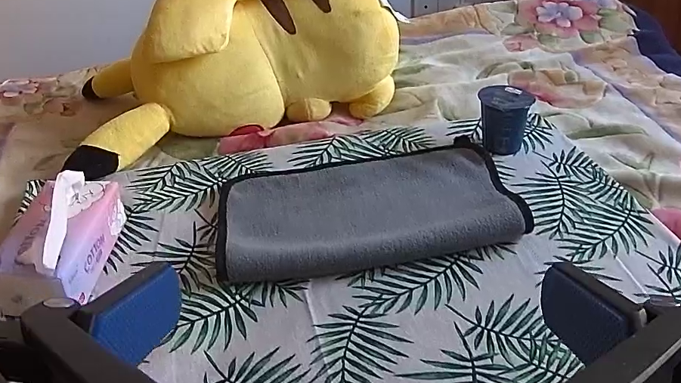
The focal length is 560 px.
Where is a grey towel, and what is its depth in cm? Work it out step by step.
Position in the image: (366, 214)
Edge pixels: (216, 240), (511, 192)
Apparent size = √((511 - 216)² + (240 - 192)²) = 299 px
Actual size ≈ 28.4 cm
Depth = focal length × actual size / apparent size = 560 × 28.4 / 299 = 53.2 cm
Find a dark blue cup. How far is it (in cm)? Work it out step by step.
Position in the image: (503, 118)
Edge pixels: (507, 85), (507, 155)
Apparent size = 155 - 85 = 70 px
Actual size ≈ 8.1 cm
Depth = focal length × actual size / apparent size = 560 × 8.1 / 70 = 64.8 cm
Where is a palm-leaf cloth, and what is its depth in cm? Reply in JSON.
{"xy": [420, 338], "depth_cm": 40.4}
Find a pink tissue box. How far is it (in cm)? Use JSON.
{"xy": [66, 245], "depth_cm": 42.8}
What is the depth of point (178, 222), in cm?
54.2
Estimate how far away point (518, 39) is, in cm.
101.6
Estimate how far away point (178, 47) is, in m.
0.660
